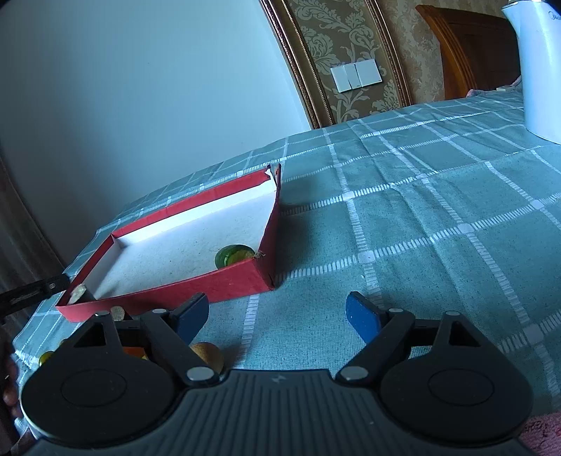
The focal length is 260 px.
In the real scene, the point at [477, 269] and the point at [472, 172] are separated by one hundred fifty-five millimetres, point to point.
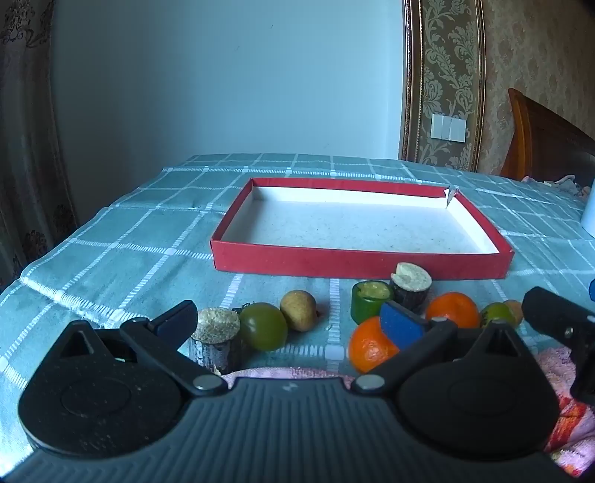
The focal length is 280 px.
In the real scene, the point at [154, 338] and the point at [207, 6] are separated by nine hundred seventy-two millimetres, point to point.
